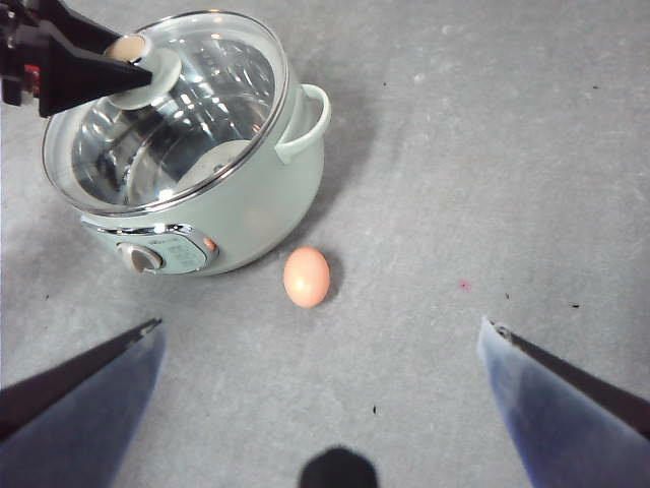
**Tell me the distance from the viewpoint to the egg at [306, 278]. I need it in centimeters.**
40.8 cm

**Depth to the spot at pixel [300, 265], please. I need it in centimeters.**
41.4 cm

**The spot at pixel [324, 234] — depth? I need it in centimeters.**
47.1 cm

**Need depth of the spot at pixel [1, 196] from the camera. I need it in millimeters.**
618 mm

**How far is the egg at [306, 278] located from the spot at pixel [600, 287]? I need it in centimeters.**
24.7 cm

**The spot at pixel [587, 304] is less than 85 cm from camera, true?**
yes

